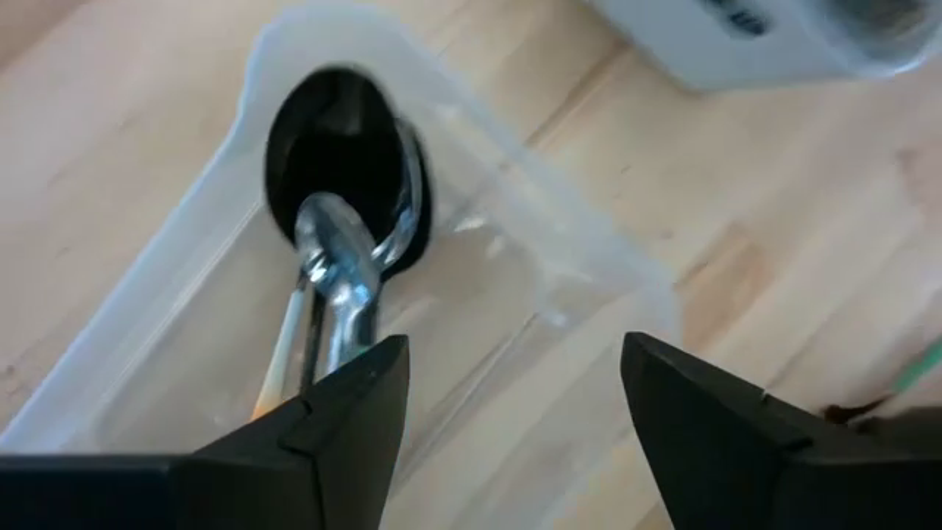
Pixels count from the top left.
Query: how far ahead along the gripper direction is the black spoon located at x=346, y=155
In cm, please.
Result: 5.2 cm.
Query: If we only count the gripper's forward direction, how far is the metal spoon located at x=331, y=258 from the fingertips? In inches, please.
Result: About 2.0 in along the axis.
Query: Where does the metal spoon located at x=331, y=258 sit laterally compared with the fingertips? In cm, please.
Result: Around 5.7 cm left.
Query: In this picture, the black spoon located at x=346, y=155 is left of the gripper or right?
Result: Going by the photo, left.
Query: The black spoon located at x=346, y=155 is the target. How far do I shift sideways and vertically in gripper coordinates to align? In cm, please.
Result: Move 4.9 cm left and 3.9 cm up.
